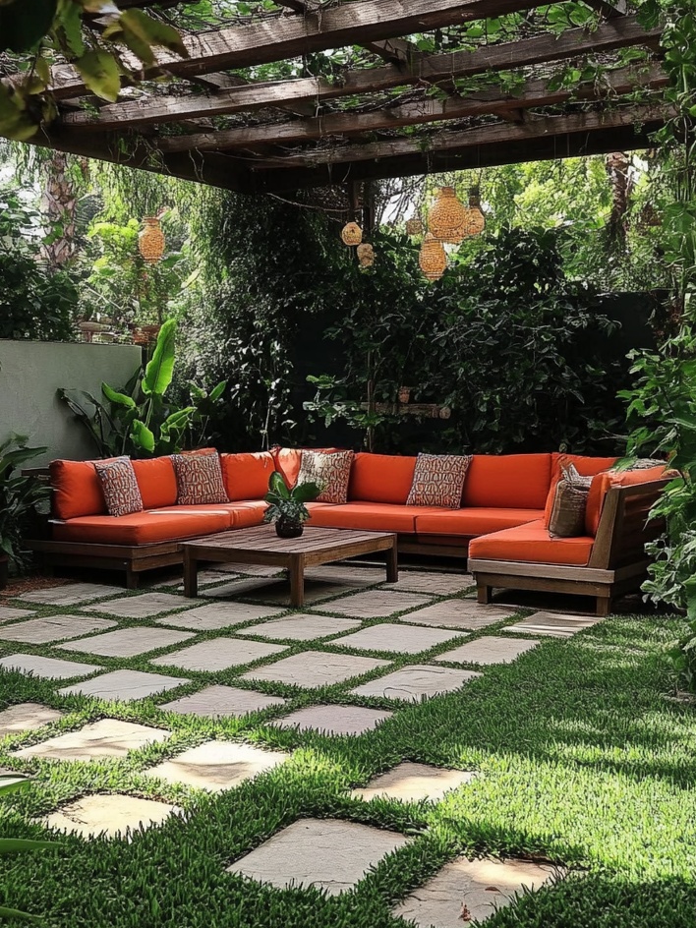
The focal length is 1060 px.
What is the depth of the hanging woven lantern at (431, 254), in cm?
852.3
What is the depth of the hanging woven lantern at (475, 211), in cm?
797.3
